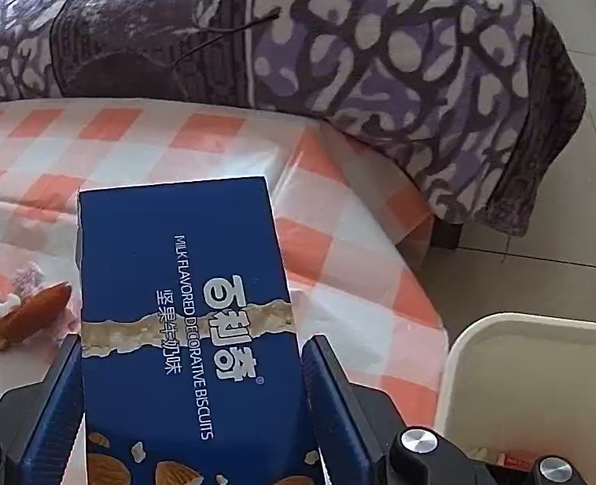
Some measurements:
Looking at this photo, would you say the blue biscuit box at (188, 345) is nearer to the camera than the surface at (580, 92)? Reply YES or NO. YES
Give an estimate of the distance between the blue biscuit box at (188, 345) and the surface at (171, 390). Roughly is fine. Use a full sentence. Between the blue biscuit box at (188, 345) and the surface at (171, 390), the distance is 1cm.
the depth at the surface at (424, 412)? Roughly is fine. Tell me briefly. The depth of the surface at (424, 412) is 26cm.
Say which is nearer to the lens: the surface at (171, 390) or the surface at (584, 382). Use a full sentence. The nearer to the camera, of the surface at (171, 390) and the surface at (584, 382), is the surface at (171, 390).
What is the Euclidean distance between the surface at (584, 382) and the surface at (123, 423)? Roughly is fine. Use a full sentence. Measured in 3D, the distance from the surface at (584, 382) to the surface at (123, 423) is 32cm.
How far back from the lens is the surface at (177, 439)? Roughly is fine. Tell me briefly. The depth of the surface at (177, 439) is 10cm.
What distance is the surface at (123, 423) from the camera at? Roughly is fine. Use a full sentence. From the look of it, the surface at (123, 423) is 10cm from the camera.
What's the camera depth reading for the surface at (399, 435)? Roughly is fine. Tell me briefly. The camera is separated from the surface at (399, 435) by 8cm.
